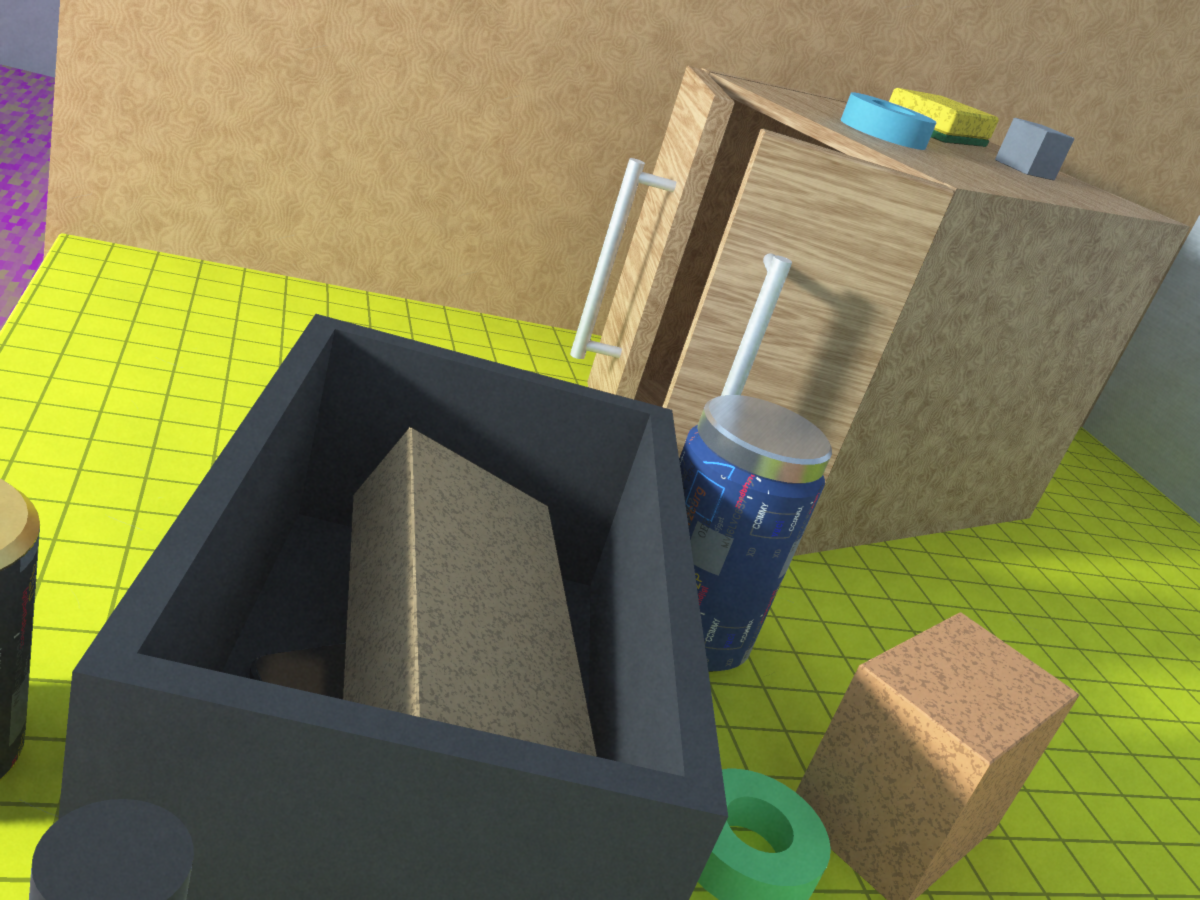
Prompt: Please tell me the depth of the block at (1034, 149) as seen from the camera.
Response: Roughly 0.804 metres.

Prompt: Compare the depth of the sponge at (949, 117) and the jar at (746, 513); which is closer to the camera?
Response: The jar.

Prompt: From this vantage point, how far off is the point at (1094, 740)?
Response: Roughly 0.661 metres.

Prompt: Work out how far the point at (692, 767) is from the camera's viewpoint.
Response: Roughly 0.354 metres.

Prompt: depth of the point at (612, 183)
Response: Roughly 0.949 metres.

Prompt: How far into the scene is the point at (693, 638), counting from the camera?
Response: Roughly 0.418 metres.

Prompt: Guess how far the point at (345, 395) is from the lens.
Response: Roughly 0.588 metres.

